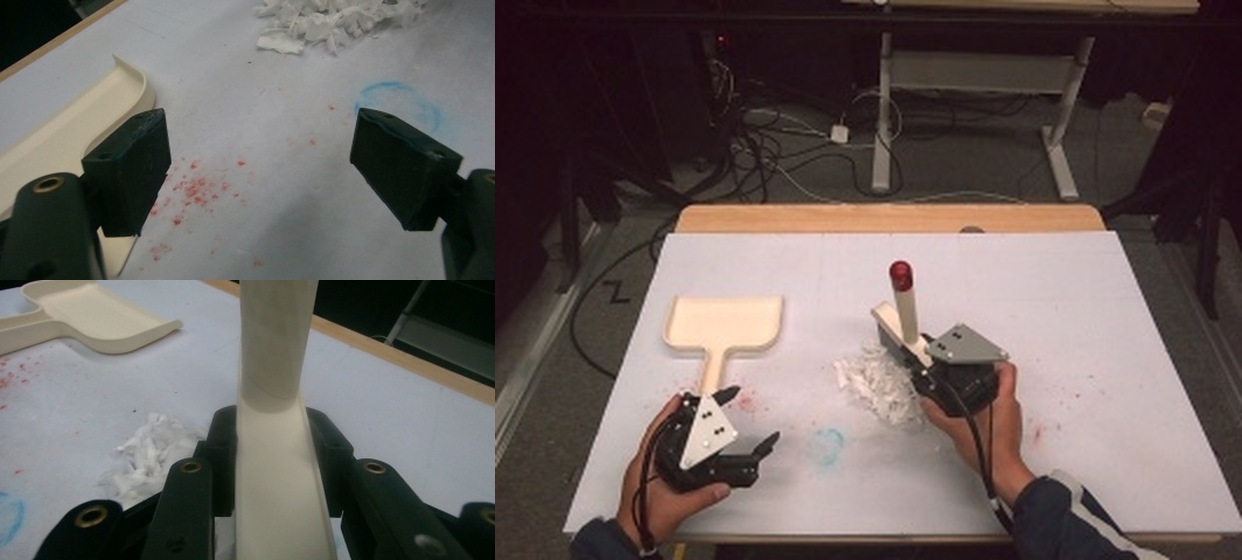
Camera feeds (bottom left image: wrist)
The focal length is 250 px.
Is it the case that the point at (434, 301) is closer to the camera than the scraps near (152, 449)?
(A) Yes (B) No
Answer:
B
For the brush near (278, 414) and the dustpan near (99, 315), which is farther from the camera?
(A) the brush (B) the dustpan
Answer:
B
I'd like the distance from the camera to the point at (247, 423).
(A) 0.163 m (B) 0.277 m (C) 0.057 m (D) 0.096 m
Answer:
D
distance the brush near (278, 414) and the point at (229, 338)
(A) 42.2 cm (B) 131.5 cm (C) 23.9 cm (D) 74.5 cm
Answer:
C
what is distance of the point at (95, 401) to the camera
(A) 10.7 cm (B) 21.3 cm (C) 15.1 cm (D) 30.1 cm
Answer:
B
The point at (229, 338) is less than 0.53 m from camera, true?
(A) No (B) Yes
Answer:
B
